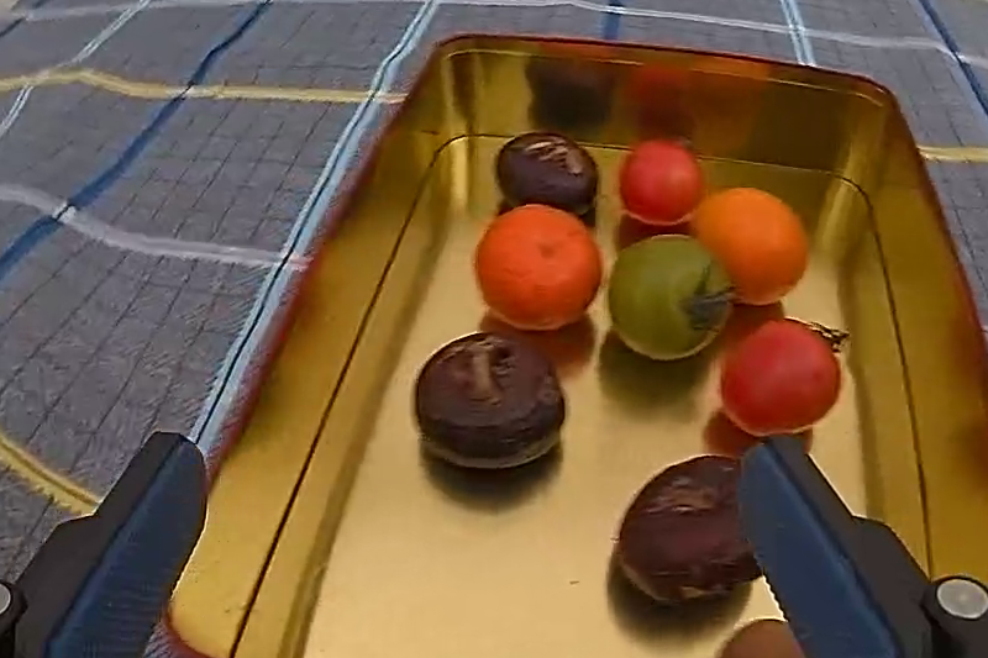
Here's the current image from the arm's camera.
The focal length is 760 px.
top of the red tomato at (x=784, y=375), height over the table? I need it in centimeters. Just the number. 2.9
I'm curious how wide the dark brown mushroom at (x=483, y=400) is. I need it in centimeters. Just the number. 3.9
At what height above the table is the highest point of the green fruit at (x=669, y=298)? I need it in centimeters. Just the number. 3.4
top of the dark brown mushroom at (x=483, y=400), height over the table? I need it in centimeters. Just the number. 3.0
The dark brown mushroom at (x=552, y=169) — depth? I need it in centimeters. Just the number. 26.5
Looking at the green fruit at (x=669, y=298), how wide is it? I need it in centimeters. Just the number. 3.6
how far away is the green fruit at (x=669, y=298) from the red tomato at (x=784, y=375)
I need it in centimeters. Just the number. 3.9
